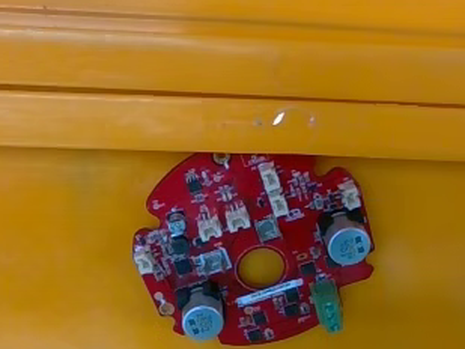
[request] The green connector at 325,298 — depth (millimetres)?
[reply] Looks like 236 millimetres.
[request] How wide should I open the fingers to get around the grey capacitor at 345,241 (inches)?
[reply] About 0.7 inches across.
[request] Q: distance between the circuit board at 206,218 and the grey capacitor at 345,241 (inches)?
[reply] Approximately 2.1 inches.
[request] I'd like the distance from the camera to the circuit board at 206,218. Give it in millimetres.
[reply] 225 millimetres or so.
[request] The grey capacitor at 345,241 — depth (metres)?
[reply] Around 0.218 metres.
